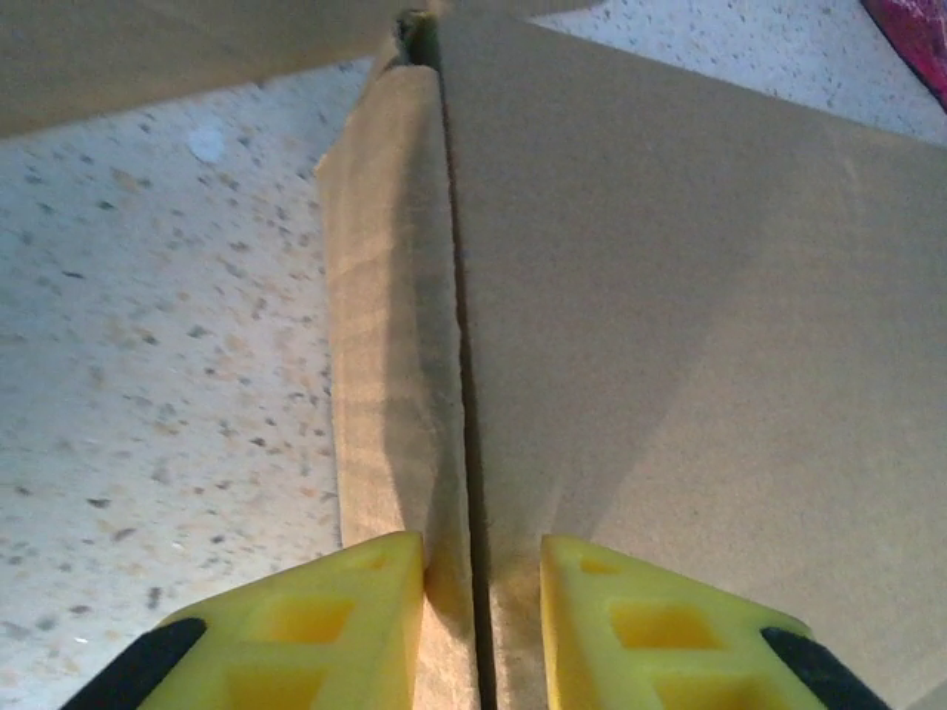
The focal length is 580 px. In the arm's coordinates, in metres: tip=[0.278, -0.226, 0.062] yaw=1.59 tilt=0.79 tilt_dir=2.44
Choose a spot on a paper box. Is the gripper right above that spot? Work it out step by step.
Paper box: pixel (666, 327)
Going straight down, the gripper lands at: (481, 565)
Error right in the image ≈ 0.045 m
Error up in the image ≈ 0.042 m
Image right, in the arm's axes = (cos(yaw), sin(yaw)) = (cos(1.59), sin(1.59)) = (-0.019, 1.000)
Image up, in the arm's axes = (-sin(yaw), cos(yaw)) = (-1.000, -0.019)
Move = error right × image right + error up × image up = 0.045 × (-0.019, 1.000) + 0.042 × (-1.000, -0.019) = (-0.043, 0.044) m
Target = tip + move = (0.278, -0.226) + (-0.043, 0.044) = (0.235, -0.182) m
Distance to move = √((-0.043)² + 0.044²) = 0.062 m
Lined up (within 0.02 m)? 0.062 ≥ 0.02, so no
